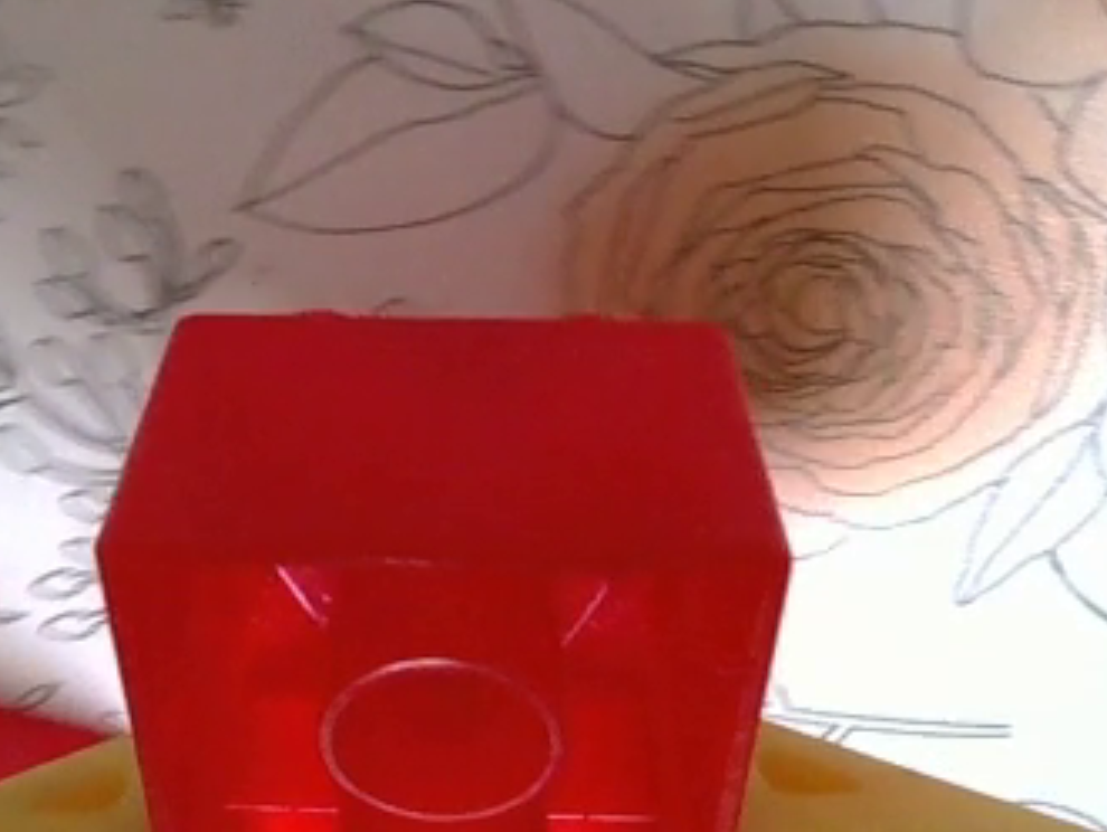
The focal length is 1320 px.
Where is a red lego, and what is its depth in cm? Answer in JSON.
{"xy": [447, 575], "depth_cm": 6.0}
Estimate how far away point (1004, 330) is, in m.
0.096
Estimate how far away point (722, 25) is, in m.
0.089
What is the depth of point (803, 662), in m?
0.115
